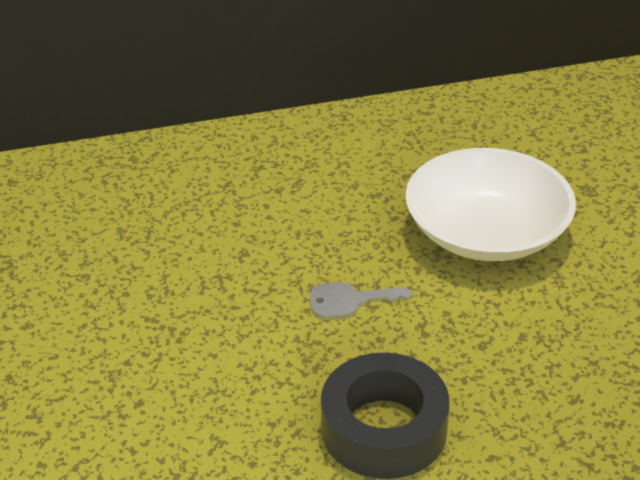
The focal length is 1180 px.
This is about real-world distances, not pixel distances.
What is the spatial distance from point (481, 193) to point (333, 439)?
188 mm

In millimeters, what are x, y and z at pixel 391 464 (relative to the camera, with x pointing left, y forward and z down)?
(-29, 474, 90)

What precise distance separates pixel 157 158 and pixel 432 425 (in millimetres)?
252

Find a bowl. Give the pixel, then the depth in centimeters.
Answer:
(490,203), 61.0 centimeters

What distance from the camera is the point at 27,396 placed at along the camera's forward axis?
1.698ft

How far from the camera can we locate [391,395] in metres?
0.51

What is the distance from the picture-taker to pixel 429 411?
482 millimetres

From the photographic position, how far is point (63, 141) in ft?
2.18

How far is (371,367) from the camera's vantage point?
502 millimetres

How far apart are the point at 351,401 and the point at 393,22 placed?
0.26 metres

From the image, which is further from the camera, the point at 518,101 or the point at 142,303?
the point at 518,101

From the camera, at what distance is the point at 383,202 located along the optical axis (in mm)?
619

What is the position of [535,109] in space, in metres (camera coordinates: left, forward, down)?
(-0.125, 0.683, -0.076)

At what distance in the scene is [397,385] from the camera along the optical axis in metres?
0.50

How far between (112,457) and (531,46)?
14.33 inches

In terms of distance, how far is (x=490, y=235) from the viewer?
590 mm

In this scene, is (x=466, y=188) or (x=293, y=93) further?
(x=293, y=93)

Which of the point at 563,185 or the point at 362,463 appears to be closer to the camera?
the point at 362,463
